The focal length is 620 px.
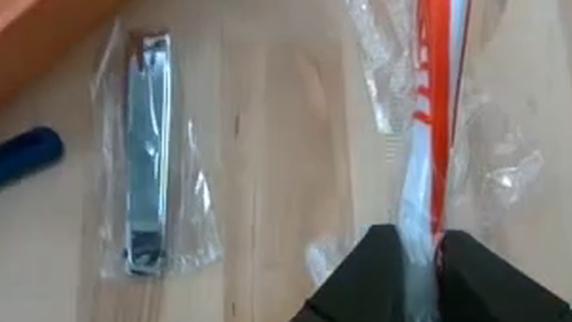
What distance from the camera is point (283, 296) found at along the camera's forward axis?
0.200 meters

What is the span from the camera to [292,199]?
8.22 inches

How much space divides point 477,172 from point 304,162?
0.205 feet

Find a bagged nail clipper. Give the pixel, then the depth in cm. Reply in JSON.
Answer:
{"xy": [145, 151], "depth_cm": 20.9}

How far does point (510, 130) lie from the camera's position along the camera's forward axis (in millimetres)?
221

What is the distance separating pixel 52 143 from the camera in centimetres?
20.1

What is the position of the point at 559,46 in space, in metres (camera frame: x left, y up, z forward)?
(-0.109, 0.046, 0.233)

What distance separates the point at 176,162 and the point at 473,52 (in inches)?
4.61

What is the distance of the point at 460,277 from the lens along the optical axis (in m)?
0.084

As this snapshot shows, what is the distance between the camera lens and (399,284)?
0.273ft

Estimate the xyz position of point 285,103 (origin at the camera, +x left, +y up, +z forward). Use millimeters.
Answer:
(0, 20, 218)

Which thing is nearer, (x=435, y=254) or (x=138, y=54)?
(x=435, y=254)

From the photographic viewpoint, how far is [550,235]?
0.693 ft

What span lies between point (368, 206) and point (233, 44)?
0.245ft

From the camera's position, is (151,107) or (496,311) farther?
(151,107)

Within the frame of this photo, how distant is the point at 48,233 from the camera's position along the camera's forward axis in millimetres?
200

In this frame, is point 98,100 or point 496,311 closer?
point 496,311

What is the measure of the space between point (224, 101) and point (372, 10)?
0.066 m

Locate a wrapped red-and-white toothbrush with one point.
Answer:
[433, 44]
